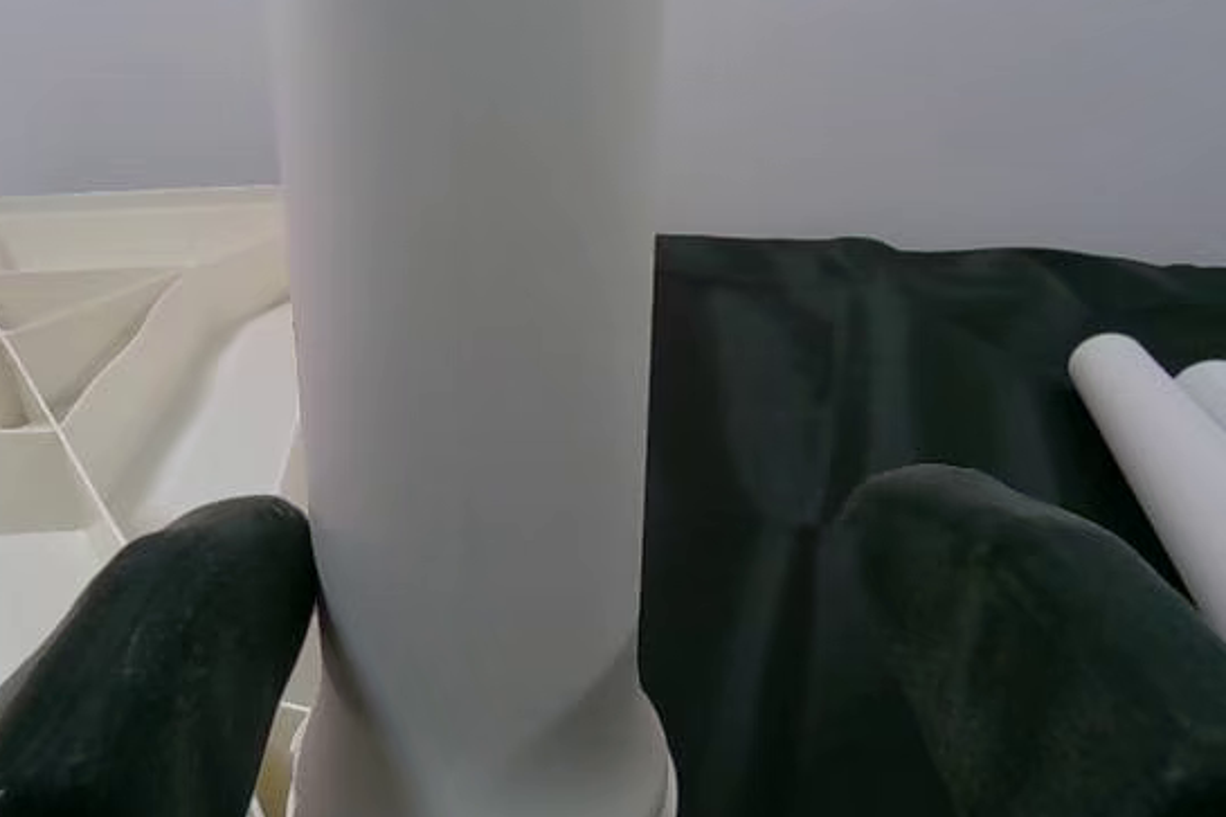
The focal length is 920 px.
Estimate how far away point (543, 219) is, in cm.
7.4
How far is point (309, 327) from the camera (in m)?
0.08
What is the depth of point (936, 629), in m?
0.08
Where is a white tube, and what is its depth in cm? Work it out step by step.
Position in the image: (484, 813)
Edge pixels: (306, 450), (644, 444)
Size in the image = sqrt((644 - 306)^2 + (450 - 444)^2) = 338 px
Real size ≈ 3.2 cm
Depth = focal length * real size / size in the image = 920 * 3.2 / 338 = 8.7 cm
